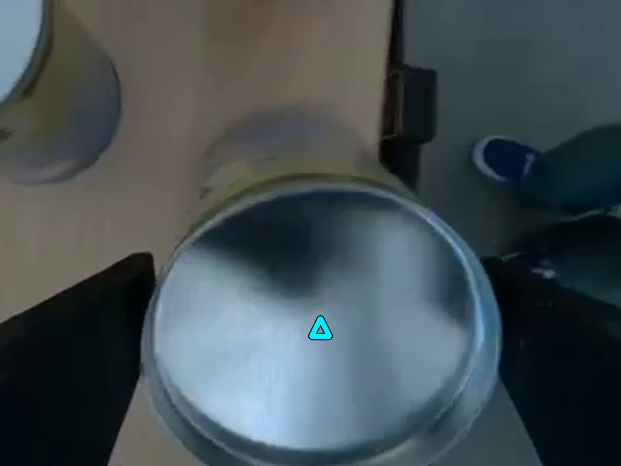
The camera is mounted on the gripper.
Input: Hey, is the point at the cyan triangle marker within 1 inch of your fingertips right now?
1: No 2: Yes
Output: 2
